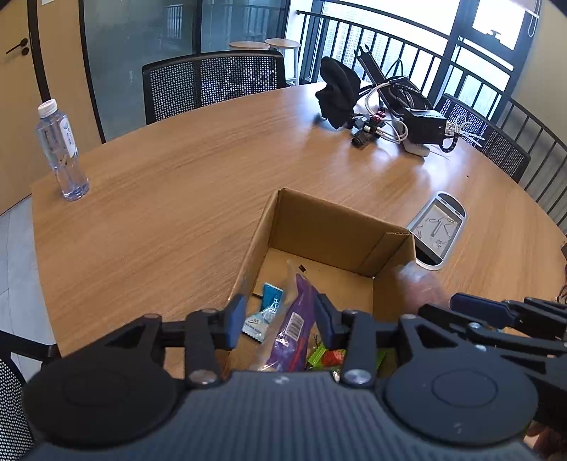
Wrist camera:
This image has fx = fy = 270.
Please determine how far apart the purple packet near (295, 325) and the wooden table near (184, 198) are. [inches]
Around 10.4 inches, point to point.
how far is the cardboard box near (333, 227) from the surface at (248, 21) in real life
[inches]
Roughly 87.0 inches.
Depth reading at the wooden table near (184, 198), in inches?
Roughly 15.1 inches.
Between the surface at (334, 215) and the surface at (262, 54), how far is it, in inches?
About 28.2 inches.
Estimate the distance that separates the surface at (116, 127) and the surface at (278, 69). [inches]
My estimate is 56.6 inches.
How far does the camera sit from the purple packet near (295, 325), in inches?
About 8.9 inches from the camera.
